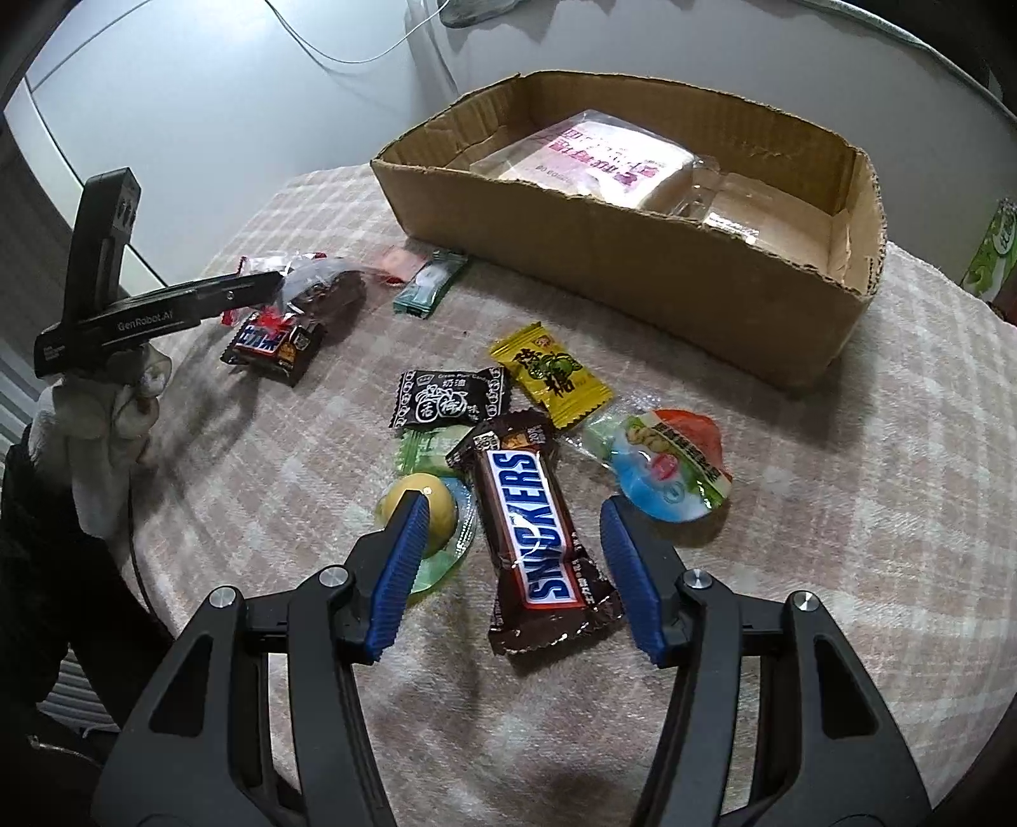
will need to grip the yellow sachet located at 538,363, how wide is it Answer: 24 millimetres.
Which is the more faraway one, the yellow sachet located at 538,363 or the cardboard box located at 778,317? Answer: The yellow sachet.
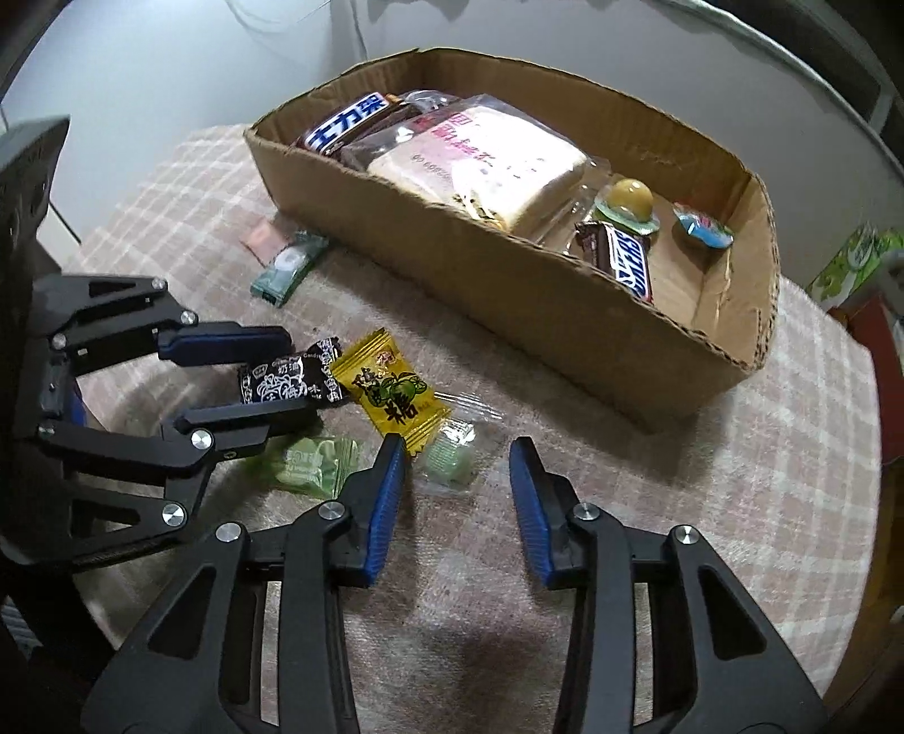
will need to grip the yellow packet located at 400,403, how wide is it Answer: 24 millimetres.
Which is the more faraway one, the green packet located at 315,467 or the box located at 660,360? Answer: The green packet.
